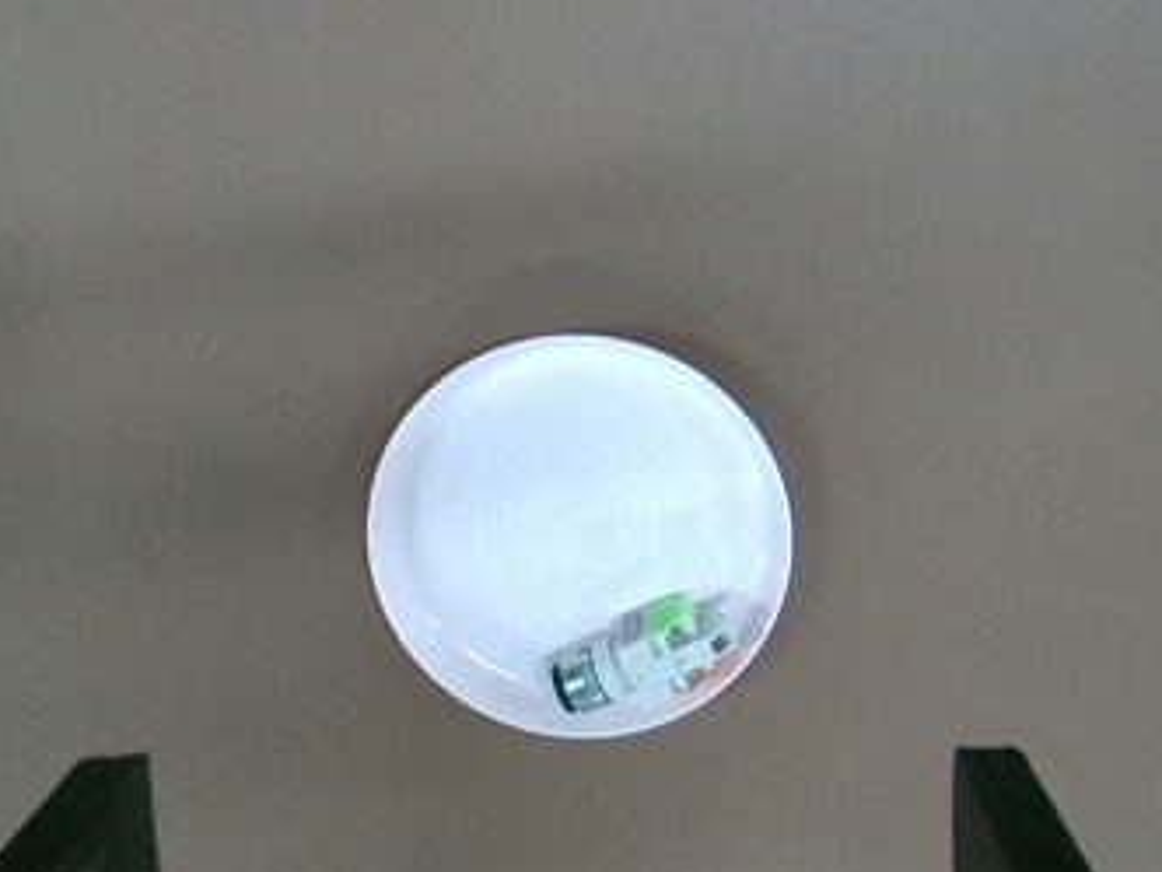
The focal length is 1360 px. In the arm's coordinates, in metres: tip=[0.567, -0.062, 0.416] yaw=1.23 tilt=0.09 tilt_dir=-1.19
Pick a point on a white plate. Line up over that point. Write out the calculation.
White plate: pixel (572, 485)
Going straight down, the gripper lands at: (675, 251)
Error right in the picture ≈ -0.046 m
Error up in the picture ≈ -0.101 m
Picture right, in the arm's axes = (cos(yaw), sin(yaw)) = (cos(1.23), sin(1.23)) = (0.334, 0.942)
Picture up, in the arm's axes = (-sin(yaw), cos(yaw)) = (-0.942, 0.334)
Move = error right × picture right + error up × picture up = -0.046 × (0.334, 0.942) + (-0.101) × (-0.942, 0.334) = (0.080, -0.077) m
Target = tip + move = (0.567, -0.062) + (0.080, -0.077) = (0.647, -0.139) m
Distance to move = √(0.080² + (-0.077)²) = 0.111 m
Lined up before the move (within 0.02 m)? 0.111 ≥ 0.02, so no
